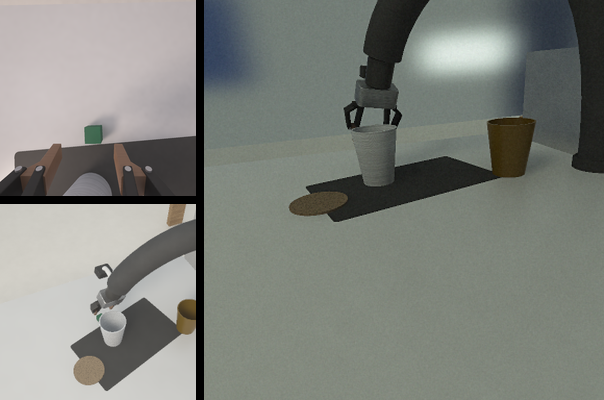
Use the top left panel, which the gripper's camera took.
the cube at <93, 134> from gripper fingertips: 4.4 centimeters.
